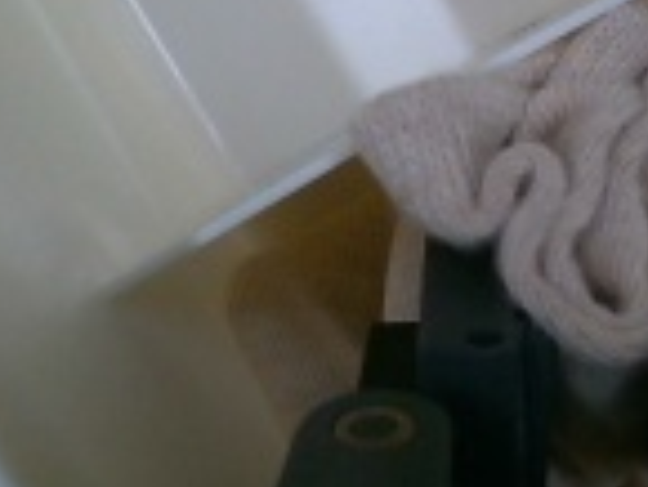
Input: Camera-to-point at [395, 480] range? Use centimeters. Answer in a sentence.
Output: Looking through the camera, the point at [395, 480] is about 6.3 centimetres away.
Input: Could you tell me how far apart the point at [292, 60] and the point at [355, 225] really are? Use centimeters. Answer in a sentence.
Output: The real-world distance between the point at [292, 60] and the point at [355, 225] is approximately 2.5 centimetres.
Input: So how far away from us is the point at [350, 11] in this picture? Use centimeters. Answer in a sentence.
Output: The photo places the point at [350, 11] at a depth of 13.4 centimetres.
